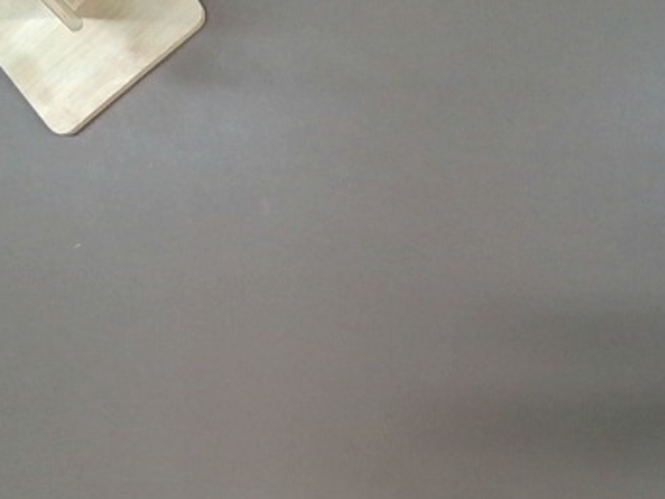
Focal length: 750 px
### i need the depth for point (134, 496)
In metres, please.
0.651 metres.

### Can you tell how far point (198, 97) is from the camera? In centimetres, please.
63.1 centimetres.

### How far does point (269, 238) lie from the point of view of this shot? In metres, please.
0.634 metres.

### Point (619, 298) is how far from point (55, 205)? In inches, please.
19.0 inches.

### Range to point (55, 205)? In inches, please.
25.3 inches.

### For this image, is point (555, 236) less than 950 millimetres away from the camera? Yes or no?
Yes.

